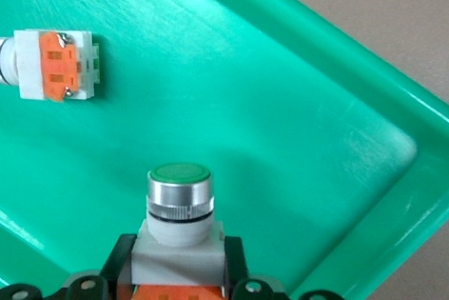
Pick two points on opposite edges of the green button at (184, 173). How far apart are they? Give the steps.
Physical span ≈ 2.4 cm
Edges: (150, 173), (209, 173)
Span in pixels = 209 - 150 = 59 px
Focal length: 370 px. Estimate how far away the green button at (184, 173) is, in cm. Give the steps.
Depth = focal length × physical span / span in pixels = 370 × 2.4 / 59 = 15.1 cm
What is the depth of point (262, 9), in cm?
18.1
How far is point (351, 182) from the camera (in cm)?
21.4
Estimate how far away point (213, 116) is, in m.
0.22
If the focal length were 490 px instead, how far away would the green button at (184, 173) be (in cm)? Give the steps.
Depth = focal length × physical span / span in pixels = 490 × 2.4 / 59 = 19.9 cm
